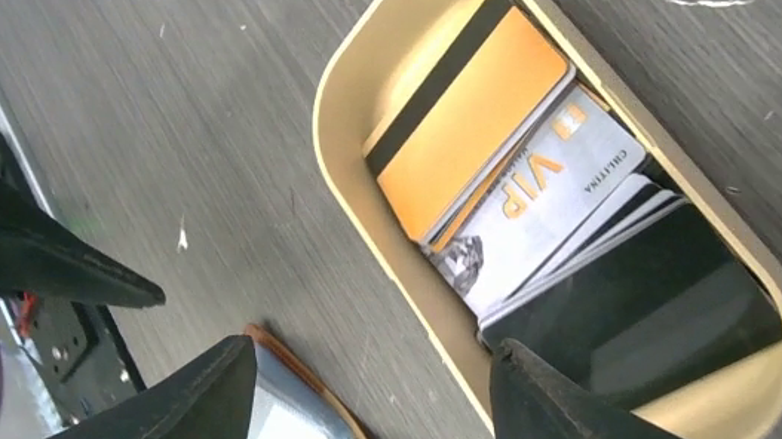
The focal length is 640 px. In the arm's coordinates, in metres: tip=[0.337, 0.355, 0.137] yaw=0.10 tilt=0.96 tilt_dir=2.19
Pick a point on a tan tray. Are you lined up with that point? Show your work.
Tan tray: pixel (723, 410)
Going straight down, the gripper lands at: (532, 304)
Gap right in the picture: about 0.062 m
Gap up in the picture: about -0.031 m
Picture right, in the arm's axes = (cos(yaw), sin(yaw)) = (cos(0.10), sin(0.10)) = (0.995, 0.100)
Picture up, in the arm's axes = (-sin(yaw), cos(yaw)) = (-0.100, 0.995)
Move = gap right * picture right + gap up * picture up = 0.062 * (0.995, 0.100) + (-0.031) * (-0.100, 0.995) = (0.065, -0.025) m
Goal = tip + move = (0.337, 0.355) + (0.065, -0.025) = (0.402, 0.330) m
Distance to move = sqrt(0.065^2 + (-0.025)^2) = 0.070 m
Lined up (within 0.02 m)? 0.070 >= 0.02, so no
